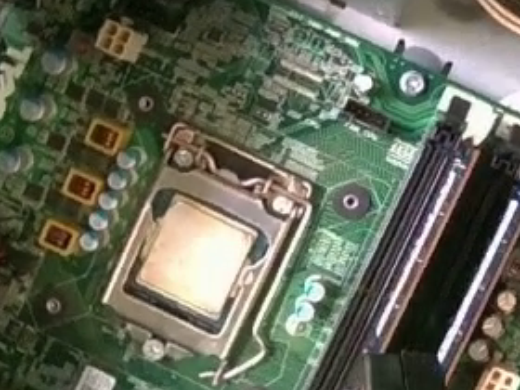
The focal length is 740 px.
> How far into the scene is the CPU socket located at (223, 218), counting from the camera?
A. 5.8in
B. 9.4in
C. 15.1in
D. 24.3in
B. 9.4in
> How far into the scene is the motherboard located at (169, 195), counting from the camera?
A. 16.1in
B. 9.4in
B. 9.4in
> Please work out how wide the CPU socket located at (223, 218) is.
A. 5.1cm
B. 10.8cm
A. 5.1cm
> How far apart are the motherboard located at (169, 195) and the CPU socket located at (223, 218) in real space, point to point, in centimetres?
1.9cm
